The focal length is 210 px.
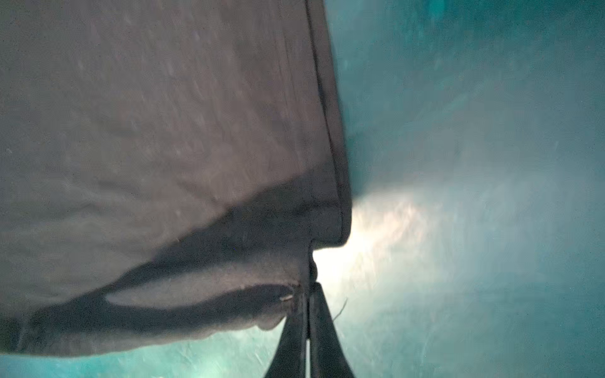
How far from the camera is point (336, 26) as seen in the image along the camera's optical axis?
108 mm

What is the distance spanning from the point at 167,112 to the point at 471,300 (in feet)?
0.725

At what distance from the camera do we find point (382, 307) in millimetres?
145

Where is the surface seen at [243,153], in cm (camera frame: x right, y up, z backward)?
(-3.7, 1.4, -13.1)

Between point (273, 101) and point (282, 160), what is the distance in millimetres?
33

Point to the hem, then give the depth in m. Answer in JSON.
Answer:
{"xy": [330, 164], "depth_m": 0.126}

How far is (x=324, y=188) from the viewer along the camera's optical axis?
130 millimetres

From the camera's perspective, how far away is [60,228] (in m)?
0.166

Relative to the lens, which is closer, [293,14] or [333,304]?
[293,14]

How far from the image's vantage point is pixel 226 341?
0.582 ft

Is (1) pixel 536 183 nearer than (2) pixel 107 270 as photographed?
Yes

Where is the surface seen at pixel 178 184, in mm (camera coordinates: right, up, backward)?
(-84, -4, -142)

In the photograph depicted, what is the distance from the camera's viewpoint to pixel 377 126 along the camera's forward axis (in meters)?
0.117

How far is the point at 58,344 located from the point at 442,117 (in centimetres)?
35.1

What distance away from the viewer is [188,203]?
5.69 inches

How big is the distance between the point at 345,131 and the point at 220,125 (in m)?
0.075

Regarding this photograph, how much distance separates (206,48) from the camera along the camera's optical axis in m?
0.120
